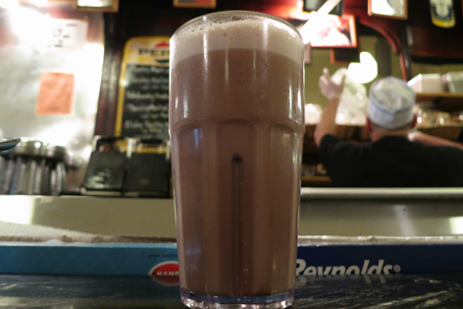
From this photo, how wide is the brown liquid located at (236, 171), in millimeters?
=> I'd say 72 mm.
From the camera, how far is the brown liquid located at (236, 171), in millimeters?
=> Approximately 248 mm.
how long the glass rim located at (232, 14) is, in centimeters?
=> It's 7.2 cm long.
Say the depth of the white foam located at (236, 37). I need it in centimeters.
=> Estimated at 25.5 cm.
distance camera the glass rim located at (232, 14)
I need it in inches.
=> Around 10.3 in.
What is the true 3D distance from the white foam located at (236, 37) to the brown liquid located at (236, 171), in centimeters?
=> That's roughly 7.8 cm.
